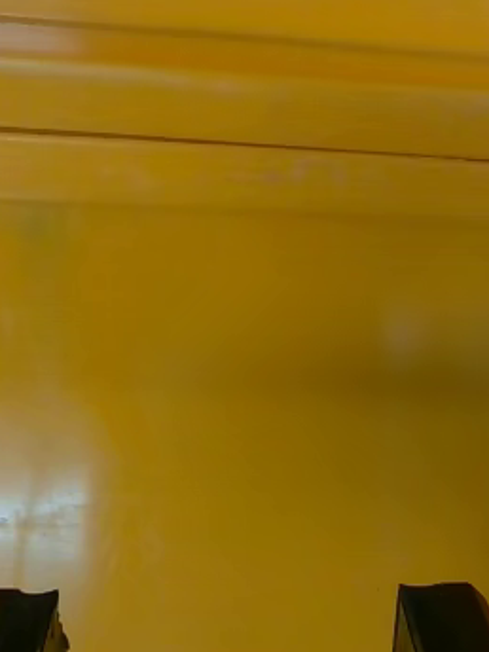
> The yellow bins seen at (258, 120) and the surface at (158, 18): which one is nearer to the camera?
The yellow bins seen at (258, 120)
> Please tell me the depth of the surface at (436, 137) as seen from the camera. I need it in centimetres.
16.4 cm
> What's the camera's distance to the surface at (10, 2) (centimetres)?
20.3 cm
